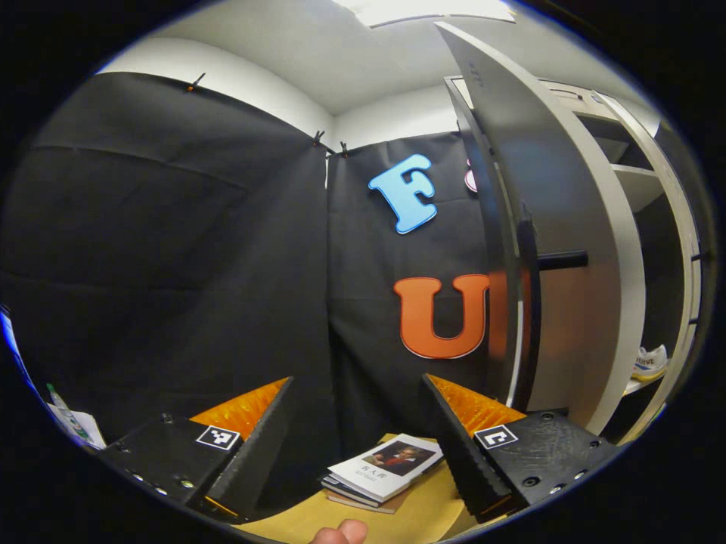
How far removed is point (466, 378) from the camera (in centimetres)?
67.3

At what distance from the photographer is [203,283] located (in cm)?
52.3

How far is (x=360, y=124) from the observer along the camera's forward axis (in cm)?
138.5

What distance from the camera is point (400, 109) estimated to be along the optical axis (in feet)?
4.113

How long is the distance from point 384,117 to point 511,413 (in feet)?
5.743

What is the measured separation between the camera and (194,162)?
0.486 metres

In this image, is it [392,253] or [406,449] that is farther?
[392,253]

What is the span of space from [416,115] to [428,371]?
62.12 inches

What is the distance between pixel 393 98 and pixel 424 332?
171.4 cm

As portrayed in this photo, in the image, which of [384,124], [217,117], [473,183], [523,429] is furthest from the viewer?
[384,124]

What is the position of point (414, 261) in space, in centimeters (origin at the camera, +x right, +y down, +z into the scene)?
(18.0, -4.1, 82.5)

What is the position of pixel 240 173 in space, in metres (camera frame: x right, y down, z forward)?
(-0.377, -0.346, 0.618)

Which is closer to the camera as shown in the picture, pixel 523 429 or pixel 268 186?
pixel 523 429

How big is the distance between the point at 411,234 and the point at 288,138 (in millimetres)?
633

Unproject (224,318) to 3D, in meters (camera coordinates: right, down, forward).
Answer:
(-0.368, 0.139, 0.559)

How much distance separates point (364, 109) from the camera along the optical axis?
1391mm

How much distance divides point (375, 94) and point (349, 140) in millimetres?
515

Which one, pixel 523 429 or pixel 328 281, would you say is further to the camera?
pixel 328 281

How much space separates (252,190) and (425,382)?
750 millimetres

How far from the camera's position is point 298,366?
71.3cm

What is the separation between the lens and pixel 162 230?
430 millimetres

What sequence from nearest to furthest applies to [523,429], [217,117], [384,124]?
1. [523,429]
2. [217,117]
3. [384,124]

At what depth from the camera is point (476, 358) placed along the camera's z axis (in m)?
0.669
